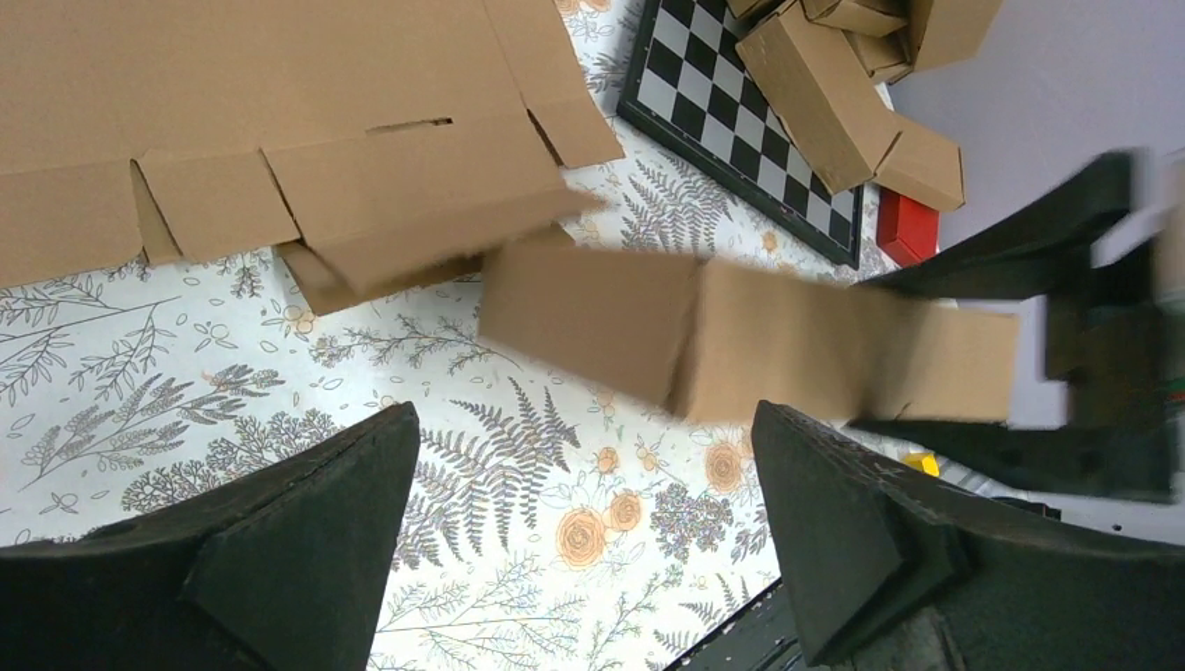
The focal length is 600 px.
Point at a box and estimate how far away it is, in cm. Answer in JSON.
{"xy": [704, 336], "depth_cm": 20.5}
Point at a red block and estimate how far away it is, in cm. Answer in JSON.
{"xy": [907, 224], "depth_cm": 69.6}
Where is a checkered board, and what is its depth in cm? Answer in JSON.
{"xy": [693, 104], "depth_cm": 52.4}
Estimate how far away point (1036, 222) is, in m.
0.219
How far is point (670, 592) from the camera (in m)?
0.441
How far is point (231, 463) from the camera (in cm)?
30.4
